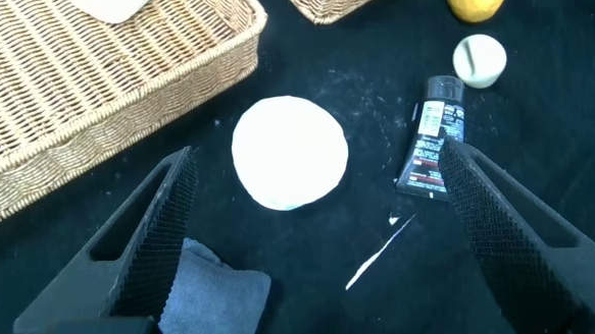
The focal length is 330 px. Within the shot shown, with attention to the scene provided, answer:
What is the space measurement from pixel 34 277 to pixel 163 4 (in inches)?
11.38

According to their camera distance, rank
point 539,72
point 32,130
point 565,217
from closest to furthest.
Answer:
point 32,130, point 565,217, point 539,72

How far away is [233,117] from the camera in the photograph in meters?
0.33

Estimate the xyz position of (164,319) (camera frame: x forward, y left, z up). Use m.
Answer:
(0.230, 0.094, -0.108)

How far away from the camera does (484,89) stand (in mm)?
419

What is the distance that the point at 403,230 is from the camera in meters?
0.33

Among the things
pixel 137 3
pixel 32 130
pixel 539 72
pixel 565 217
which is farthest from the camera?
pixel 539 72

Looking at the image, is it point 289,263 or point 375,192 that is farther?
point 375,192

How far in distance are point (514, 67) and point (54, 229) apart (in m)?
0.55

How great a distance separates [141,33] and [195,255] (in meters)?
0.24

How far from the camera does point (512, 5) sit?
48.6 centimetres

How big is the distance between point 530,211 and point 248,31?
26.7 centimetres

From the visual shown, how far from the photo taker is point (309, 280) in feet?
0.96

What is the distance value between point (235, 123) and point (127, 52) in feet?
0.43

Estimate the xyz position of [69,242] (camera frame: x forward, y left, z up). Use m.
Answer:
(0.264, 0.186, -0.062)

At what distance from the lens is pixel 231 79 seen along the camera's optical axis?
13.10 inches

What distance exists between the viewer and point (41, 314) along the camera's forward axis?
0.06 metres

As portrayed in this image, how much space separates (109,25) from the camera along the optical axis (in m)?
0.33

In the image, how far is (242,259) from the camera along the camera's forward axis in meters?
0.29

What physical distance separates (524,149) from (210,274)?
0.38 meters

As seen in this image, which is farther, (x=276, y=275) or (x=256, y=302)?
(x=276, y=275)

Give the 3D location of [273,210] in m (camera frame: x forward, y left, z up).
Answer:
(0.308, 0.023, -0.040)
